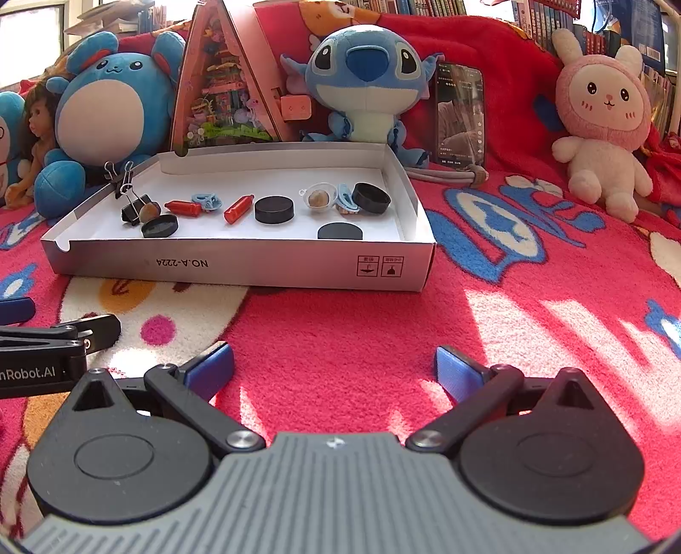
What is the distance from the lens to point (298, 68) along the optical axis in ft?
1.20

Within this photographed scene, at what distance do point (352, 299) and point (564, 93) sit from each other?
45.0 cm

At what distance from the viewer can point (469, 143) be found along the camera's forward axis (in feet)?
1.31

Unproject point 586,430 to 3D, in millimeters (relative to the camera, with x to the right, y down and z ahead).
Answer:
(54, 34, 46)

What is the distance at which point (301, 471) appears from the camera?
0.154ft

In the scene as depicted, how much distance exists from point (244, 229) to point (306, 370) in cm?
14.2

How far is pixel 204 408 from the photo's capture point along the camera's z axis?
0.07m

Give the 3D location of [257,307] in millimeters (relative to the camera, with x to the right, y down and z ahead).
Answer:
(-46, 21, 180)

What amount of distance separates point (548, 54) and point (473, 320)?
48.7 cm

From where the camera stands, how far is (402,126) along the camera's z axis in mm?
364

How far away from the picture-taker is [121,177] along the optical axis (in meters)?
0.28

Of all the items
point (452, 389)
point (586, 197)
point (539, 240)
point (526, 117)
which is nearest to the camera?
point (452, 389)

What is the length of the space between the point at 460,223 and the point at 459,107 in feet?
0.78

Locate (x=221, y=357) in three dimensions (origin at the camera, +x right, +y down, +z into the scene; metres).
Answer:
(-0.048, 0.036, 0.124)

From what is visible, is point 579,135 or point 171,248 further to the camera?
point 579,135

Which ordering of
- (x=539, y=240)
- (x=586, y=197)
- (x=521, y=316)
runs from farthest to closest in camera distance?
(x=586, y=197), (x=539, y=240), (x=521, y=316)

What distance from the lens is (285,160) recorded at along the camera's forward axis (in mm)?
360

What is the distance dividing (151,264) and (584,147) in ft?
1.75

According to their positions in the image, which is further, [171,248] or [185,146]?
[185,146]

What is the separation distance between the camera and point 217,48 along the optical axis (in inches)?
12.18

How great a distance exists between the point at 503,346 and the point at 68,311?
283 mm

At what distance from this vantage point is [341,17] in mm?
351

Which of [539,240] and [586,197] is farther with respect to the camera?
[586,197]
